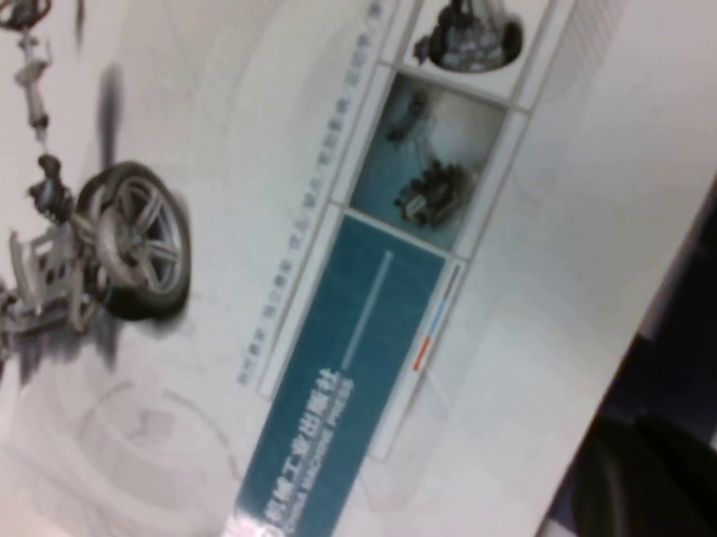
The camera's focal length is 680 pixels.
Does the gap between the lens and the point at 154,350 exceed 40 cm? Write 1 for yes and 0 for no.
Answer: 0
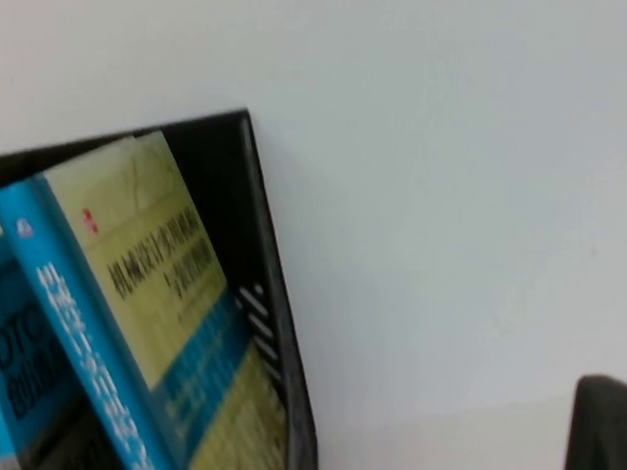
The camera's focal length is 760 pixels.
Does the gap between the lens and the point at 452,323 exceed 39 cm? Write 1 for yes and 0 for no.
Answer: 1
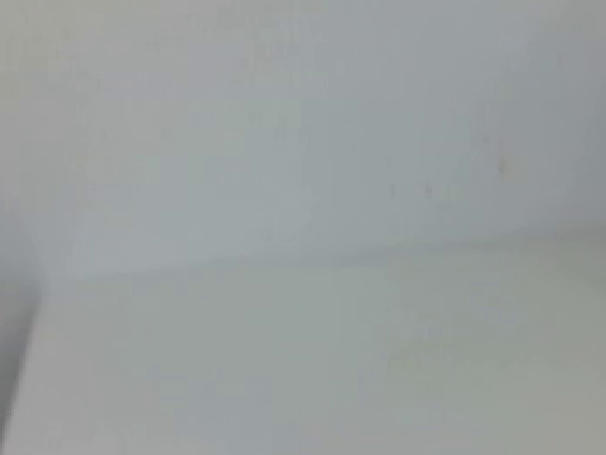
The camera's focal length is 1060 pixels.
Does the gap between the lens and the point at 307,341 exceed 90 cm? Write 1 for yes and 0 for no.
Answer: 0
